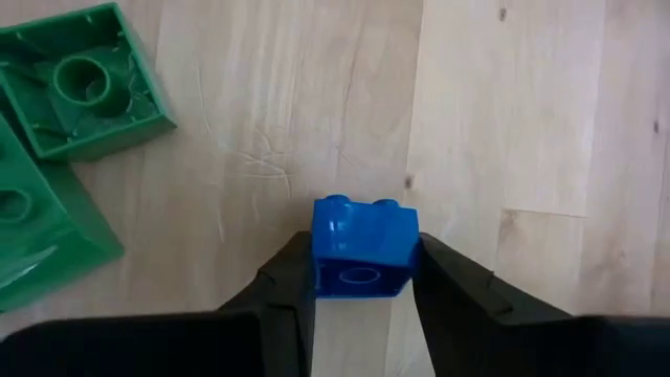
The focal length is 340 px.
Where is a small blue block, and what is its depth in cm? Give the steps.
Pixel: (363, 234)
Opposite edges: (312, 246), (415, 246)
Size in pixels = 415 - 312 = 103 px
Real size ~ 2.8 cm
Distance = focal length * real size / size in pixels = 340 * 2.8 / 103 = 9.2 cm
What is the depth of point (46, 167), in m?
0.092
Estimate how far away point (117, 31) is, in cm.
9.3
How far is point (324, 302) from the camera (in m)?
0.128
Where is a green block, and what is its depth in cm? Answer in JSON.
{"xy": [80, 83], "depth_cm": 9.4}
